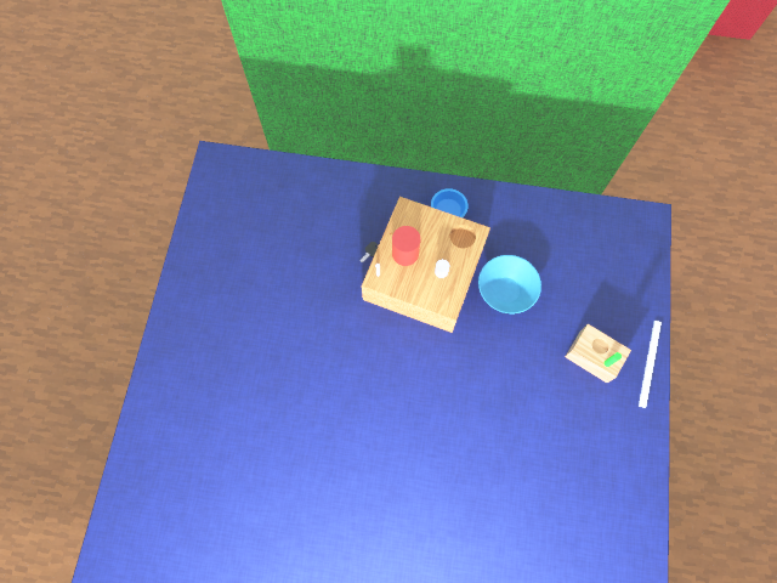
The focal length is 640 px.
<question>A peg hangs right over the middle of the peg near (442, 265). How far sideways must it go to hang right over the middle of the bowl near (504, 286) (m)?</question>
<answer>0.126 metres</answer>
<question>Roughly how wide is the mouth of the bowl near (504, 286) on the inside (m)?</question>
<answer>0.109 metres</answer>
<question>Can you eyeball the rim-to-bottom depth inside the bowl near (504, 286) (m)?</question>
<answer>0.033 metres</answer>
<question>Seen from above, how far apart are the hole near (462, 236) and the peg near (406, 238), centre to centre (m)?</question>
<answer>0.108 metres</answer>
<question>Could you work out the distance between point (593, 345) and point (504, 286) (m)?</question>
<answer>0.190 metres</answer>
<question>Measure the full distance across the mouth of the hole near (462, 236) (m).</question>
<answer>0.046 metres</answer>
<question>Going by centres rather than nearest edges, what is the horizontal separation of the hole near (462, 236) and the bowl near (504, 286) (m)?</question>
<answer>0.115 metres</answer>
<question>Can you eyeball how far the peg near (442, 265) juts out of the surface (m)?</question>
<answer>0.027 metres</answer>
